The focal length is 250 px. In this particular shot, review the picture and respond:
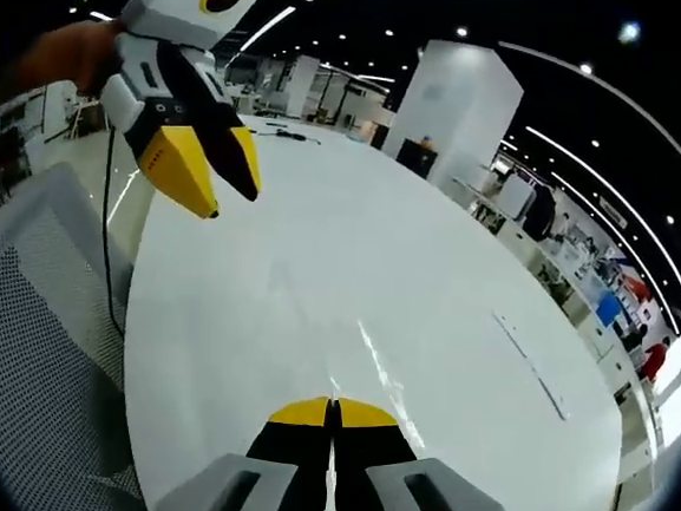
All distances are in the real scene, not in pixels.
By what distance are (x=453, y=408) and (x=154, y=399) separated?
0.313 m

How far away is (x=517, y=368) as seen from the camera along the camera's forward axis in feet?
1.090

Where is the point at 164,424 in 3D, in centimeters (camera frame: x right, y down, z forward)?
(-13.8, 12.9, 12.7)

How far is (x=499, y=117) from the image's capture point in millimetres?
1865

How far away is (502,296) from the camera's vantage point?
529 millimetres

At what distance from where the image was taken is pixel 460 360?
305 mm

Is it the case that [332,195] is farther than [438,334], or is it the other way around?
[332,195]

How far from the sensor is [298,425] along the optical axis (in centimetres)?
7.5

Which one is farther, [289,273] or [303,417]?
[289,273]

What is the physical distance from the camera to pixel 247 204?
43.4 cm

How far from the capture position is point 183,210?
0.354 m

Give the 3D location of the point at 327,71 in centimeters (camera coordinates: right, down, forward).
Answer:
(-24.2, -432.7, 471.6)

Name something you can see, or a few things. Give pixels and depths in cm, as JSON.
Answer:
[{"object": "table", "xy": [425, 282], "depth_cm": 43.4}]

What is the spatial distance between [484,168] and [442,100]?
73.4 centimetres

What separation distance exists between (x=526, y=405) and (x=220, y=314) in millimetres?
467

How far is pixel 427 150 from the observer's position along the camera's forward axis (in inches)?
79.48

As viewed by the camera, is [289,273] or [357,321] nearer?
[357,321]

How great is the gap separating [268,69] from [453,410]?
6.514m
